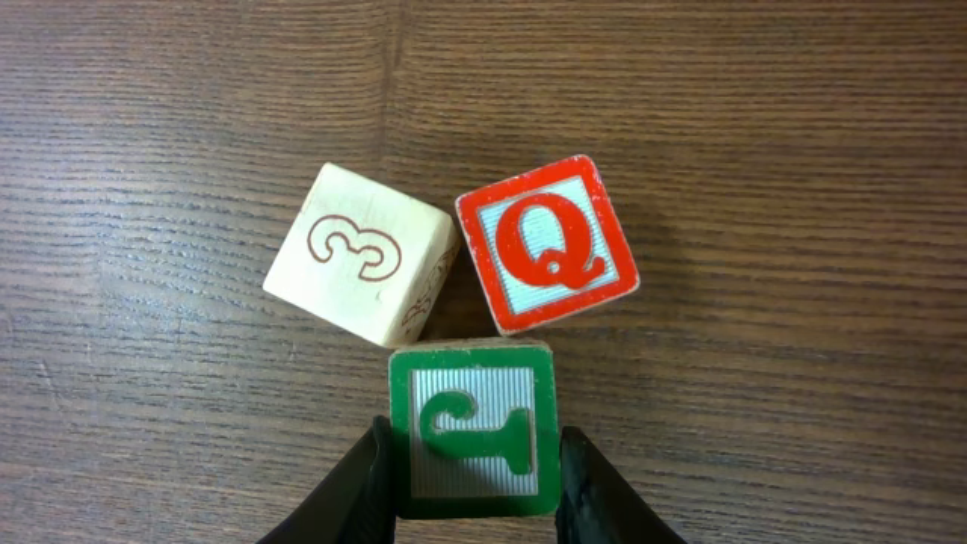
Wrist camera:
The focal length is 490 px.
Approaching the plain pale block near <370, 247> to sweep it over to the red-lettered block near <538, 219>: come at it from the right or left, in camera terms?
A) right
B) left
Answer:
B
Mirror the photo across its vertical centre line. From the red-lettered block near <538, 219>, which way is the plain pale block near <370, 247> now, right or left?
A) right
B) left
Answer:
A
